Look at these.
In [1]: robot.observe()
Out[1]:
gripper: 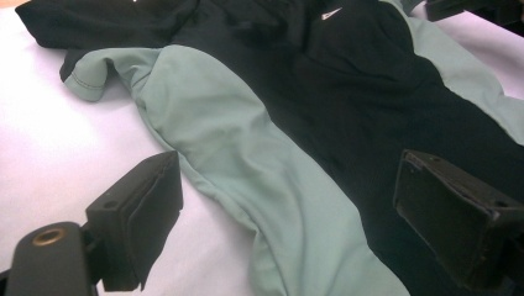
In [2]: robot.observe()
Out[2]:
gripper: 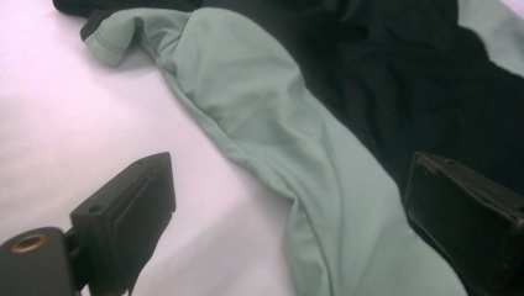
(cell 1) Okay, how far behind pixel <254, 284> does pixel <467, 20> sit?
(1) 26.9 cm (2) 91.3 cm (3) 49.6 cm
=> 1
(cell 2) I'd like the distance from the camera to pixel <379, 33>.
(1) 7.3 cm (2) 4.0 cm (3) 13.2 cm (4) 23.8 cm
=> 4
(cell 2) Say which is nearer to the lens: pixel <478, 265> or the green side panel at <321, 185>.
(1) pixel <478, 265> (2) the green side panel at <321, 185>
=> 1
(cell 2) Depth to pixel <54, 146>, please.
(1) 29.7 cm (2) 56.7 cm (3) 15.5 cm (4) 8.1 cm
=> 3
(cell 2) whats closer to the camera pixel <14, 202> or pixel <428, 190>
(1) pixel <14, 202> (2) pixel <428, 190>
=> 2
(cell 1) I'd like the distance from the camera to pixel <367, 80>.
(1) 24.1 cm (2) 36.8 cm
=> 1
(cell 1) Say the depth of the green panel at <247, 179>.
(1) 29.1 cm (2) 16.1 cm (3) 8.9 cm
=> 2
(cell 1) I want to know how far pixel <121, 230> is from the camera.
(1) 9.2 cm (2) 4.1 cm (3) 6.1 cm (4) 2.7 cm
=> 3
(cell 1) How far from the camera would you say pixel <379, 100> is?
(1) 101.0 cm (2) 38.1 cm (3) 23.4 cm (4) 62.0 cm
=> 3
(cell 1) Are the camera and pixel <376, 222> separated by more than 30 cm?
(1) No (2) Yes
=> 1
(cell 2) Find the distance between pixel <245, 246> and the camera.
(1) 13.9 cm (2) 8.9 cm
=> 1
